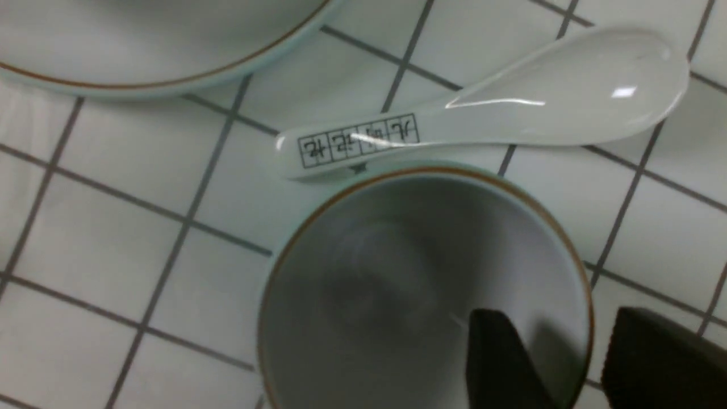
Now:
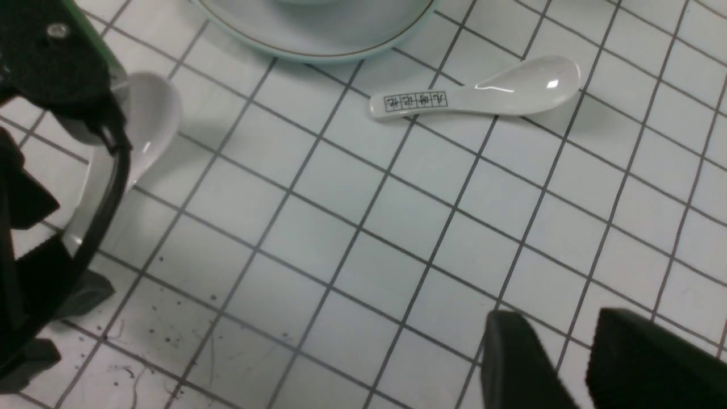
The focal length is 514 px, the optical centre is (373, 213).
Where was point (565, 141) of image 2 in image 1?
[642, 173]
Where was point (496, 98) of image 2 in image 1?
[512, 117]
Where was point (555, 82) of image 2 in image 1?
[629, 88]
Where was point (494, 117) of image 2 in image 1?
[510, 146]
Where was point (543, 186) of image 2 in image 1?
[596, 264]
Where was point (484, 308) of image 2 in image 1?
out of view
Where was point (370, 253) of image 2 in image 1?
out of view
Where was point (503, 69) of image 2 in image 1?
[529, 41]
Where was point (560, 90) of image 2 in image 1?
[639, 101]
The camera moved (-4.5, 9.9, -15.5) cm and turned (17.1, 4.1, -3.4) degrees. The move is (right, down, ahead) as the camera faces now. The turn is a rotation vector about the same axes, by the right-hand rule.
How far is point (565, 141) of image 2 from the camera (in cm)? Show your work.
In image 1: (642, 173)
Lens distortion: small
With the camera's turn undone = (642, 173) rotated by (-17.1, -4.1, 3.4) degrees = (600, 342)
Disparity in y = 342 - 141 = 201 px
Pixels from centre = 342 - 213 = 129 px
Depth = (focal length * move down - pixels from centre * move ahead) / disparity = (514 * 9.9 - 129 * (-15.5)) / 201 = (5088.6 - (-1999.5)) / 201 = 7088.1 / 201 = 35.3 cm
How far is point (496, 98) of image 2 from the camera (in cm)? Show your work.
In image 1: (512, 117)
Lens distortion: small
With the camera's turn undone = (512, 117) rotated by (-17.1, -4.1, 3.4) degrees = (473, 279)
Disparity in y = 279 - 98 = 181 px
Pixels from centre = 279 - 213 = 66 px
Depth = (focal length * move down - pixels from centre * move ahead) / disparity = (514 * 9.9 - 66 * (-15.5)) / 181 = (5088.6 - (-1023)) / 181 = 6111.6 / 181 = 33.8 cm
